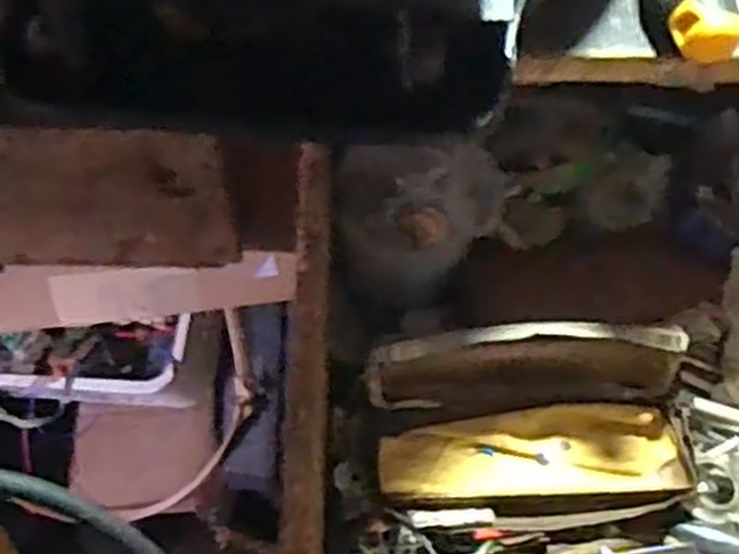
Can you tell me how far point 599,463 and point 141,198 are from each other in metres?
0.277

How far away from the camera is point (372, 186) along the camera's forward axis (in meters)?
0.481

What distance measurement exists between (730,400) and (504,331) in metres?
0.137

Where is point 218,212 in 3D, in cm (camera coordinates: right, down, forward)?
(-8.6, -3.7, 48.7)

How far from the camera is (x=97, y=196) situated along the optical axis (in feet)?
1.570

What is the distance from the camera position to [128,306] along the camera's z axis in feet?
2.661

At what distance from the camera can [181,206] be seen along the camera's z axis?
48.6 centimetres

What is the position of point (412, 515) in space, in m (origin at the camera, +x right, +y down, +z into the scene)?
(0.019, 0.111, 0.424)

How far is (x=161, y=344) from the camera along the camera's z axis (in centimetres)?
87.2

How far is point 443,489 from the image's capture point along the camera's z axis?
0.439 metres

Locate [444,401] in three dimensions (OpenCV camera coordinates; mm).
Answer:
(37, 62, 455)

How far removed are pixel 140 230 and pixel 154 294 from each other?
322 millimetres

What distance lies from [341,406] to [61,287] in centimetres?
43.2

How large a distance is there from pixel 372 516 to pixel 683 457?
6.23 inches

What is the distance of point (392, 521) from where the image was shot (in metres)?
0.425

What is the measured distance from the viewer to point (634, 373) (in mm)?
454

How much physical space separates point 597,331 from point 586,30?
0.476ft

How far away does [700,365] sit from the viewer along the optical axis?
494 mm
